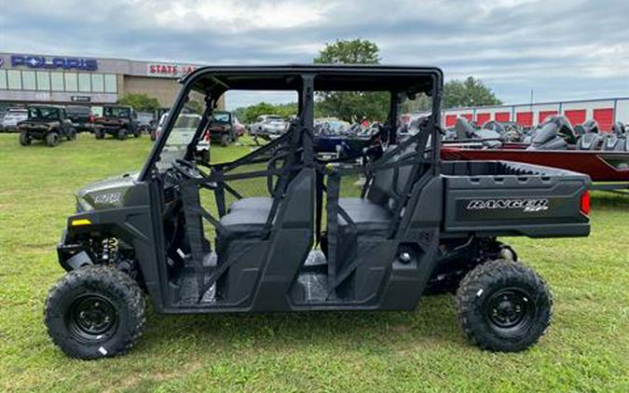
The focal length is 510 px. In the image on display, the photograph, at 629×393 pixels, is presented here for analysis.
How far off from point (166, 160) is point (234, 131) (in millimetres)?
15608

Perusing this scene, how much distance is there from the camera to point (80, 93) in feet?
213

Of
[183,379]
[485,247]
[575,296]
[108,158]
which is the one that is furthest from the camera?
[108,158]

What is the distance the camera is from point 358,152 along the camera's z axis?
13.7 ft

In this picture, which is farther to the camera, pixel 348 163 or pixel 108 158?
pixel 108 158

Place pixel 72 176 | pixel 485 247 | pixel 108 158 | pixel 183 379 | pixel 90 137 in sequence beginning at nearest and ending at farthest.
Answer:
pixel 183 379 → pixel 485 247 → pixel 72 176 → pixel 108 158 → pixel 90 137

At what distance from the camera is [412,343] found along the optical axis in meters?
3.53

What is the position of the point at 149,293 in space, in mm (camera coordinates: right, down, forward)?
(-1043, 616, 3248)

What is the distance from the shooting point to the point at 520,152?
8.33 m

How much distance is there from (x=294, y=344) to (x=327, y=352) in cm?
25

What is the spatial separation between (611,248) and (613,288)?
1.71 meters

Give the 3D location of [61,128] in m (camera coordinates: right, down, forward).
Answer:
(-10.75, -2.87, 21.80)

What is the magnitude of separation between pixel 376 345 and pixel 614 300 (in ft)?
7.40

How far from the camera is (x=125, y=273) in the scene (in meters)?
3.32

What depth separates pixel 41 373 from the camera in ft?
10.1

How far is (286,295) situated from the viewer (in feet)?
10.7

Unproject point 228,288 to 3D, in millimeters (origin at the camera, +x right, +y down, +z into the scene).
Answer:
(-546, 584, 3271)

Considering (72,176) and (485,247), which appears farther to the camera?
(72,176)

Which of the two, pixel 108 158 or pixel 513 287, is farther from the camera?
pixel 108 158

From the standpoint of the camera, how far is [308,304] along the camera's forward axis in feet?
10.8

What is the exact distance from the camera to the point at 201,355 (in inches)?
132

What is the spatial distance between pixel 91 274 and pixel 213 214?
33.3 inches

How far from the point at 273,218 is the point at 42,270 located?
3025 millimetres
